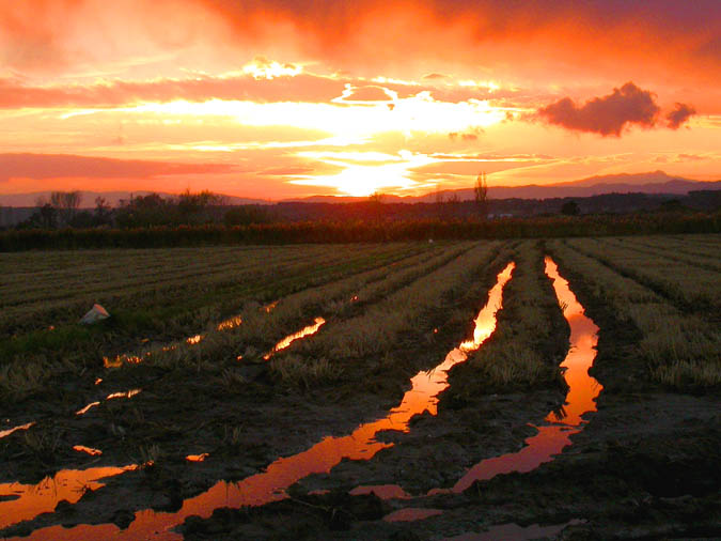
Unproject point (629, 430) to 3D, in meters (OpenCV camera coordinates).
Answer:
(2.42, 1.44, 6.24)

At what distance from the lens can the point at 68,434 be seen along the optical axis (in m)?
6.52

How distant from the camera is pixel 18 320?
14031mm

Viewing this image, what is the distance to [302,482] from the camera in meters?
5.21

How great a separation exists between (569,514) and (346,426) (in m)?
2.64

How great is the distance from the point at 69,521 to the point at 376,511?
6.68 ft

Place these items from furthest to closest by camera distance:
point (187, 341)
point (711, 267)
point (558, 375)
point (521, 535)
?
1. point (711, 267)
2. point (187, 341)
3. point (558, 375)
4. point (521, 535)

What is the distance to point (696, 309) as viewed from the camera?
44.5 ft

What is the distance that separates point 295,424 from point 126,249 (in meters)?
53.1

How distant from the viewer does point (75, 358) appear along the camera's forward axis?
9.81 meters

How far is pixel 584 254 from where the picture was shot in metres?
32.8

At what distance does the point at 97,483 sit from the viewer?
529cm

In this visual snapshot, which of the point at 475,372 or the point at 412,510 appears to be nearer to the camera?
the point at 412,510

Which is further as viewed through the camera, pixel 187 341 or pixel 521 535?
pixel 187 341

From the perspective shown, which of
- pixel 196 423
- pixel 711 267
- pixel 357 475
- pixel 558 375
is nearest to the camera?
pixel 357 475

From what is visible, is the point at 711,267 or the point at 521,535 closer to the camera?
the point at 521,535

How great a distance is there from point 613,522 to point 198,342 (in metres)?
7.79

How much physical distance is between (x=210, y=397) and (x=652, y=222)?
64515 mm

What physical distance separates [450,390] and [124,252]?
44947 millimetres

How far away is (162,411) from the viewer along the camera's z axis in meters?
7.28

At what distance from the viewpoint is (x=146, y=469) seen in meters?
5.43

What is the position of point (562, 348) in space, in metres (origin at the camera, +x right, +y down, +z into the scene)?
(3.04, 1.17, 10.45)

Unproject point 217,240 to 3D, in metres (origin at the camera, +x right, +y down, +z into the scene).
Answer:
(-13.00, -2.76, 62.97)
